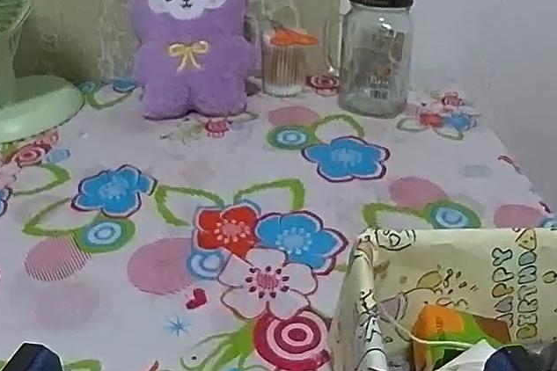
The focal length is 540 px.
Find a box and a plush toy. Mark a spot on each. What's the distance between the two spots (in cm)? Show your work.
Box: at (539, 301), depth ≈ 26.9 cm
Plush toy: at (192, 32), depth ≈ 57.4 cm
Offset in the image plane ≈ 33.6 cm
Depth offset = 57.4 - 26.9 = 30.5 cm
Total distance = √(offset in the image plane² + depth offset²) = √(33.6² + 30.5²) = 45.4 cm
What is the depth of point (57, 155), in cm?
53.4
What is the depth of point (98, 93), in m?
0.675
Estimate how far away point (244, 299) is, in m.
0.360
